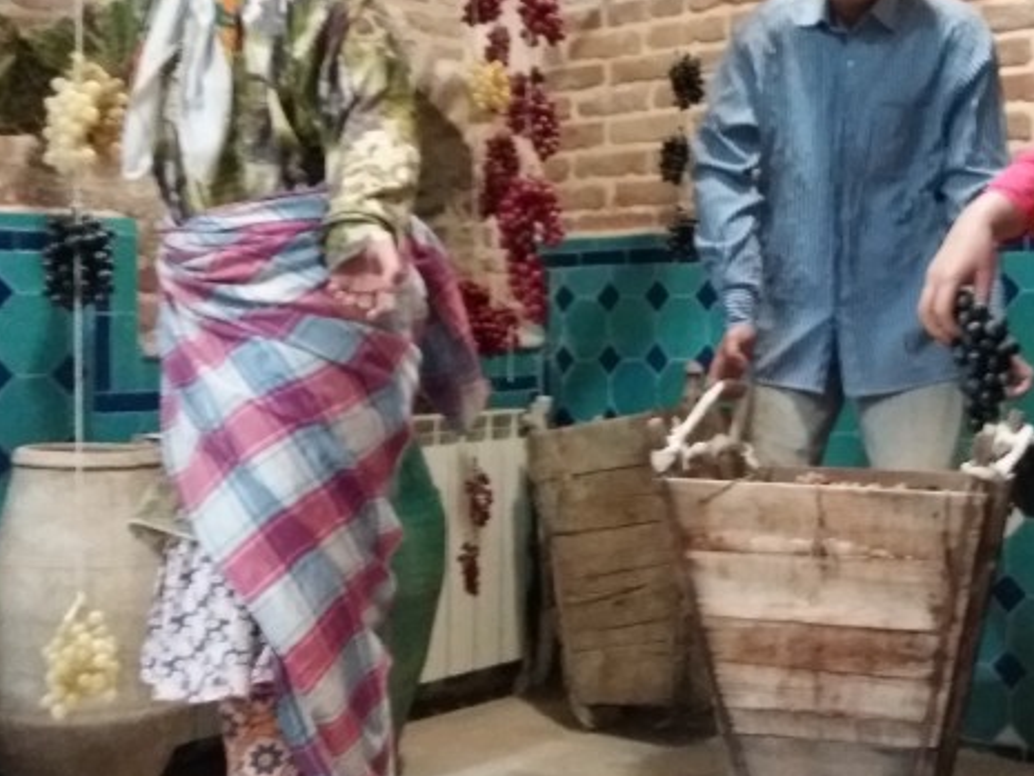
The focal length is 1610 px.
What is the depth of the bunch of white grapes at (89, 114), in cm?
202.3
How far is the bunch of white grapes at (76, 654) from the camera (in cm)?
192.6
